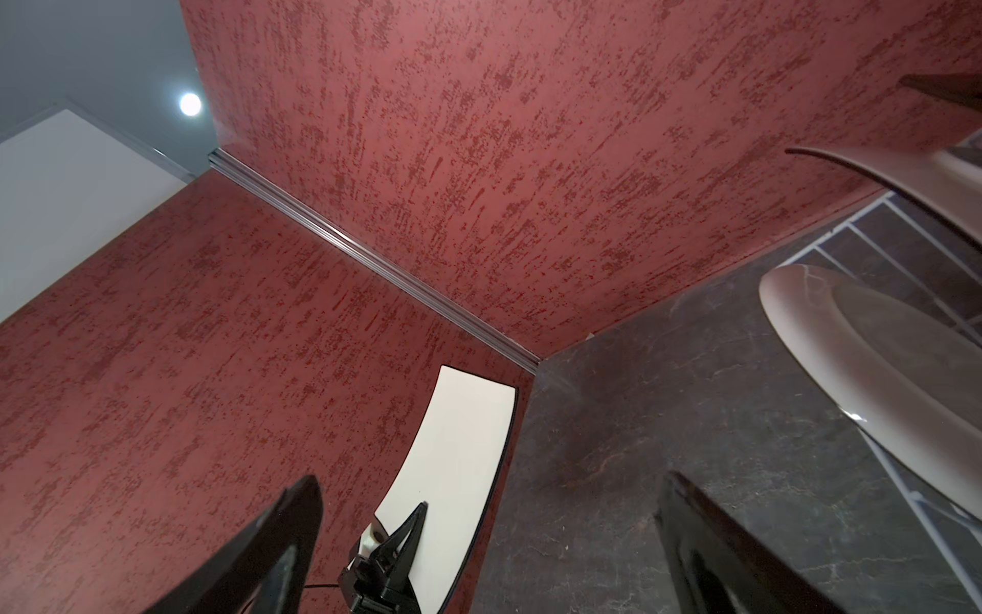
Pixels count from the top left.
Would the hand remain short of the round plate at x=876, y=382 following a 20 cm forward move along its axis? Write 1 for yes and 0 for no.
0
Side of the round plate at x=876, y=382 with respect to the end effector: left or right?
right
